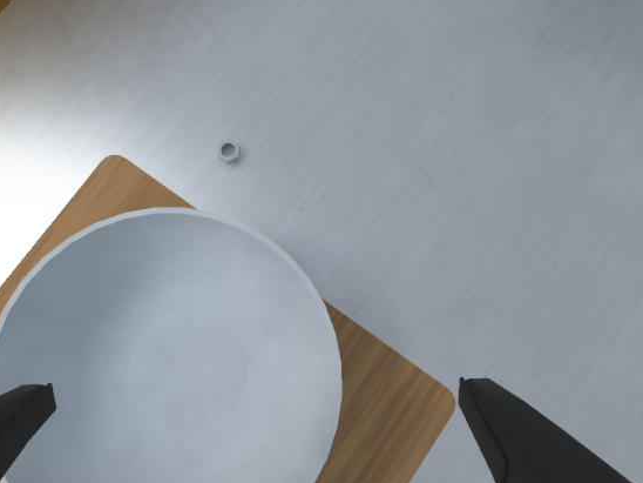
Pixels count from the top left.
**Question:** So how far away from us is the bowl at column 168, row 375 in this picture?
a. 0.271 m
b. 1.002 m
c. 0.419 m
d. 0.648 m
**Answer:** a

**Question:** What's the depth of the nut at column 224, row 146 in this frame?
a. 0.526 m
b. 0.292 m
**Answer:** b

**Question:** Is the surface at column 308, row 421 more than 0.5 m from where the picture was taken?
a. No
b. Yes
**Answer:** a

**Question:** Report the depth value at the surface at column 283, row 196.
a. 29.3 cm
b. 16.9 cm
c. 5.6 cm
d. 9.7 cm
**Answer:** a

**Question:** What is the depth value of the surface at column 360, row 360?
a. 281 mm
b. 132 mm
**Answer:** a

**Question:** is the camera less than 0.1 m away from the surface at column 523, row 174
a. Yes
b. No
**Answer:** b

